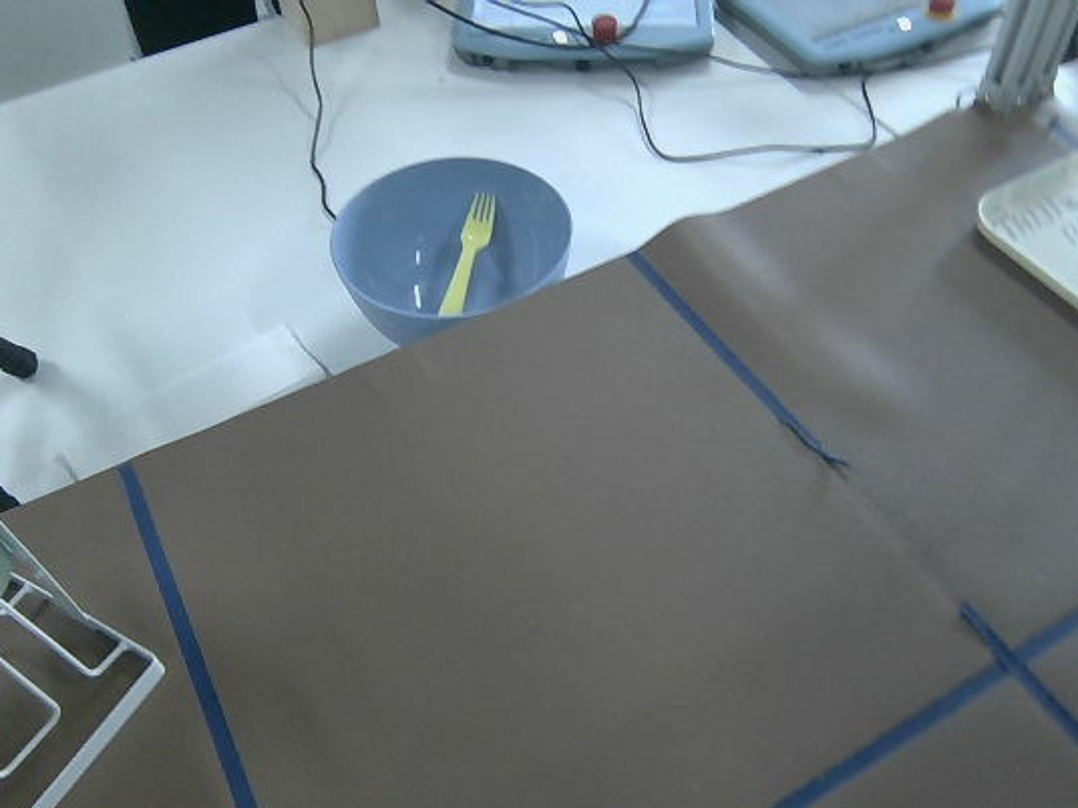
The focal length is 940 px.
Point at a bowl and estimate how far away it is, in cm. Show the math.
Location: (395, 236)
Endpoints: (345, 280), (557, 193)
Size in the image = √((557 - 345)² + (280 - 193)²) = 229 px
Real size ≈ 19.1 cm
Distance = focal length · real size / size in the image = 940 · 19.1 / 229 = 78.4 cm
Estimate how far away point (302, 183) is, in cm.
95.2
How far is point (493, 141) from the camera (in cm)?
98.3
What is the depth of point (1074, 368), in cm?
64.7
